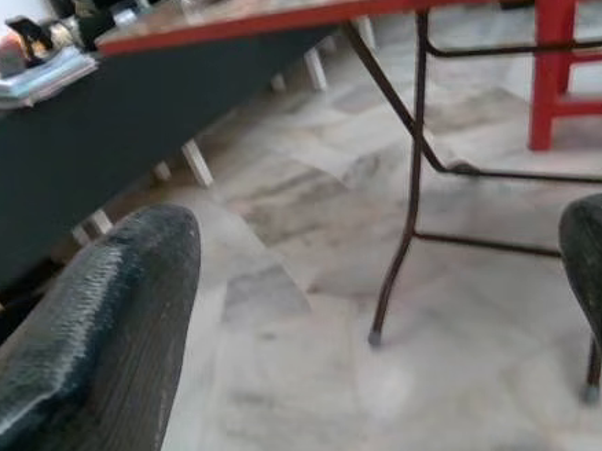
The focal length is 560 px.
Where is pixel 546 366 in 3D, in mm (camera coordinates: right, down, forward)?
(440, 254, 985)

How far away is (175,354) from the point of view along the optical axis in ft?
0.282

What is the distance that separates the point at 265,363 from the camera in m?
1.220

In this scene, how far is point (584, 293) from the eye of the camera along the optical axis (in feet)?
0.300

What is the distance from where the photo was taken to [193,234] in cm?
9.7

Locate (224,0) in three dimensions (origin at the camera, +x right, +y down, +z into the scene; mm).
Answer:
(-102, -297, 756)

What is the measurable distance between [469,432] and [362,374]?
24.7 centimetres

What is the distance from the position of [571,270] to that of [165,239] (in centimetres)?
6.9

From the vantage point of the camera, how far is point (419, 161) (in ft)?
3.811

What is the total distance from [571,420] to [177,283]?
98.0cm

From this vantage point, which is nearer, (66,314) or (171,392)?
(66,314)

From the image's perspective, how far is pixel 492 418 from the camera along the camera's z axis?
937mm

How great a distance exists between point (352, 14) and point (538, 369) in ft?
2.414

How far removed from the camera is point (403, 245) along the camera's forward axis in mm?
1185

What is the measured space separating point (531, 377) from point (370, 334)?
33.2 cm

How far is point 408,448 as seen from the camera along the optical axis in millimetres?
942

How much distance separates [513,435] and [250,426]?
0.492m

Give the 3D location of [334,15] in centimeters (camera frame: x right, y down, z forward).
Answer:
(3.4, -21.1, 57.4)

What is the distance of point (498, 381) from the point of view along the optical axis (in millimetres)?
993
